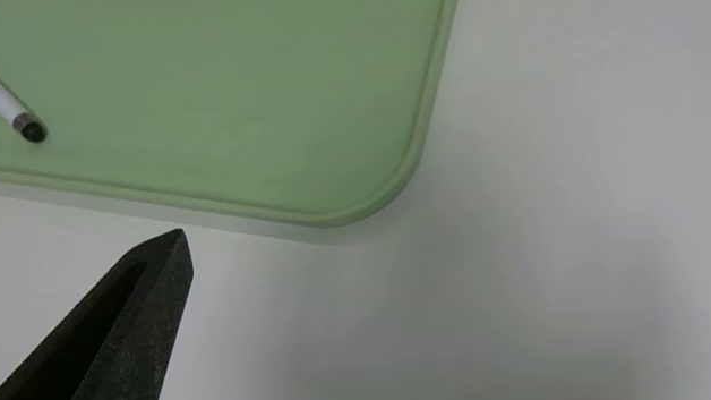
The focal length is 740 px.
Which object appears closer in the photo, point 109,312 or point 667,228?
point 109,312

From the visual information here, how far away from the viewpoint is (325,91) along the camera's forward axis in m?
0.273

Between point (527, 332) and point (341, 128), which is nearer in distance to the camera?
point (527, 332)

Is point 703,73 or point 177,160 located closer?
point 703,73

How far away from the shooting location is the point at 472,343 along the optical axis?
0.225 metres

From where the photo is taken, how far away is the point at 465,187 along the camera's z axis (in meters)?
0.245

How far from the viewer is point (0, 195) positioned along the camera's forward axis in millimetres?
304

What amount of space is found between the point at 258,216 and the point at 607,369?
12.8cm

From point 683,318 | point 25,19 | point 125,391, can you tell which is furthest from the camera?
point 25,19

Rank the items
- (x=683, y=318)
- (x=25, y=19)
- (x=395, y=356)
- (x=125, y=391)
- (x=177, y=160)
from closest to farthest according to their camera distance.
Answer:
(x=125, y=391) < (x=683, y=318) < (x=395, y=356) < (x=177, y=160) < (x=25, y=19)

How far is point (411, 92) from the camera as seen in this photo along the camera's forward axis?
262 millimetres

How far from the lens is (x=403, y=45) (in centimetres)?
27.0

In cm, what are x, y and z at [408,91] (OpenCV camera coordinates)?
(1.9, -3.7, 26.3)

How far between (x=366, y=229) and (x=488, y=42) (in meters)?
0.079

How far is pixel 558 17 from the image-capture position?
0.258 metres

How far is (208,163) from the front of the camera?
0.907 ft

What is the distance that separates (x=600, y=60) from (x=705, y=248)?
0.240ft

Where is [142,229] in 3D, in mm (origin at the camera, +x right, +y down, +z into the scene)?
(-78, 11, 278)

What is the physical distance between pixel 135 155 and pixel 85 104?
0.115 ft

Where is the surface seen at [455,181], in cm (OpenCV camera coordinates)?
(3.4, -0.6, 24.7)

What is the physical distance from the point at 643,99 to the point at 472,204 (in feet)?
0.214

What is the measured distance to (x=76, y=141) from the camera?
29.9cm
